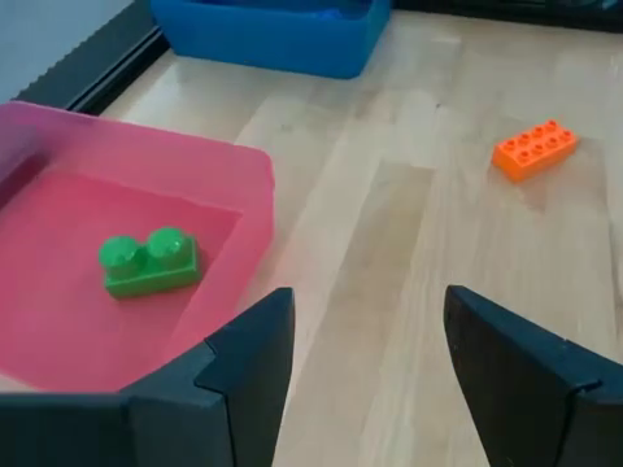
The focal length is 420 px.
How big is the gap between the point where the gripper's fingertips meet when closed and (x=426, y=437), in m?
0.169

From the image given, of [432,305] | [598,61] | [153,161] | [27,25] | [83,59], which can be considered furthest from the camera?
[27,25]

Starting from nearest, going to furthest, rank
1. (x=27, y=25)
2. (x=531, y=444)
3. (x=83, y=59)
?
(x=531, y=444) → (x=83, y=59) → (x=27, y=25)

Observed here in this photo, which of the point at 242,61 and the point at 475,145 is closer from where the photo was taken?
the point at 475,145

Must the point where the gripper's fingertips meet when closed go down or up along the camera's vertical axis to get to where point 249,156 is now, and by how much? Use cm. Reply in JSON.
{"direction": "up", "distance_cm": 7.6}

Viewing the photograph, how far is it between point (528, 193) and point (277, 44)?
295 millimetres

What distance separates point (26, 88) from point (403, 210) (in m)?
2.325

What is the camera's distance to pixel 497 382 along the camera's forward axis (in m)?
0.076

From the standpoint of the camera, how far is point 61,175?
39.9 centimetres

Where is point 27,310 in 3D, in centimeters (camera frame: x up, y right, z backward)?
(-5.7, -20.7, -31.4)

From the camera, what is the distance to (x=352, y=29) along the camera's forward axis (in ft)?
1.335

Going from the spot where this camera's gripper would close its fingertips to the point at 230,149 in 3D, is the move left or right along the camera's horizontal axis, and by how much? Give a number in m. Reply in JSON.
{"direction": "left", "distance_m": 0.074}

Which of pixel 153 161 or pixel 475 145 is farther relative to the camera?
pixel 475 145

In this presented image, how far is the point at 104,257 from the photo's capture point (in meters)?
0.292

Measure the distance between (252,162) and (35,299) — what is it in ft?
0.627

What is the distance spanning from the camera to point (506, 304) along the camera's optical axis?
0.282 metres

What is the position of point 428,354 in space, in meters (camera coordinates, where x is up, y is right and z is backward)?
(-0.078, 0.076, -0.266)

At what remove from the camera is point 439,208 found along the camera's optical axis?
33.9 centimetres

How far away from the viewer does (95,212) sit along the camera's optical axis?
36.9 centimetres

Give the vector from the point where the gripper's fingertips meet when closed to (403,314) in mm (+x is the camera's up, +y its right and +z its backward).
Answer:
(-35, 48, -177)

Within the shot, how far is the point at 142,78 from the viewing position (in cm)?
49.3

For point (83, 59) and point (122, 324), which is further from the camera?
point (83, 59)

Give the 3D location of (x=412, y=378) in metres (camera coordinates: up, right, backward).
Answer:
(-0.090, 0.063, -0.258)

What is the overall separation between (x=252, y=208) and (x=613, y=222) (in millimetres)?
277

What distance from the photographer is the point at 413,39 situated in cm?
49.9

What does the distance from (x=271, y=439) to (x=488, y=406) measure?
4.4cm

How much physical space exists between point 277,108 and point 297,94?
0.103ft
